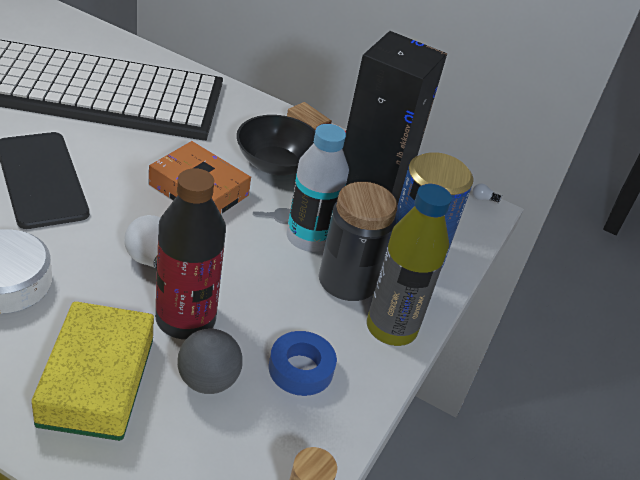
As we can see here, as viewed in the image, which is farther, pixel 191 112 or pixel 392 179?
pixel 191 112

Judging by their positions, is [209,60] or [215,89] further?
[209,60]

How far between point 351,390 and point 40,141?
18.27 inches

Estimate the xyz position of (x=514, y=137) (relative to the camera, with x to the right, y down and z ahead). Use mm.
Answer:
(321, -169, 1375)

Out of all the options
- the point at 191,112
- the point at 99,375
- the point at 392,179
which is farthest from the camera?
the point at 191,112

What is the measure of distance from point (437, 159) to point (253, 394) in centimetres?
30.0

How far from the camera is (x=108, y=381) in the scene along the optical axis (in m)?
0.69

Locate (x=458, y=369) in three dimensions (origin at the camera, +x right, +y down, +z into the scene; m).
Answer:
(0.288, 0.269, 1.732)

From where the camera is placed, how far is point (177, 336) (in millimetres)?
775

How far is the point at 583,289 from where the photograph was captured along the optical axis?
2.19 meters

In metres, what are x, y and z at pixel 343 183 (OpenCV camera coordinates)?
(0.024, -0.057, 0.845)

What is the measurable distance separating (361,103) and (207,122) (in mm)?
233

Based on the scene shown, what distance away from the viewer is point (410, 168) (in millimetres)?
830

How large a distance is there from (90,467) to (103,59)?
1.936ft

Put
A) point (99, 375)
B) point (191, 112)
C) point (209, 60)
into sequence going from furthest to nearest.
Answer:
point (209, 60)
point (191, 112)
point (99, 375)

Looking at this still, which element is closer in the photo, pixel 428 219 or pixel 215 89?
pixel 428 219

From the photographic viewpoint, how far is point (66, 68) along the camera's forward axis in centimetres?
104.6

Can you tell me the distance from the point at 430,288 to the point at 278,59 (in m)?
0.86

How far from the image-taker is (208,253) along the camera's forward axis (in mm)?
711

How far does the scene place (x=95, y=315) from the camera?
73.5cm

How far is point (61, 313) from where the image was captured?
2.550ft

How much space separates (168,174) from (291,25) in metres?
0.65

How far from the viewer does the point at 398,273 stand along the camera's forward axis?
0.75 metres
